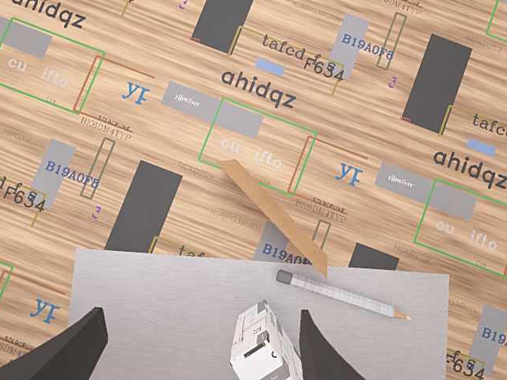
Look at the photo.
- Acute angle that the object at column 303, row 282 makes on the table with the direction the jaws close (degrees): 18°
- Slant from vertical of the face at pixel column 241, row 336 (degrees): 0°
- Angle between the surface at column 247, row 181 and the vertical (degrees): 17°
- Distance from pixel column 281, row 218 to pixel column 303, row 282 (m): 0.063m
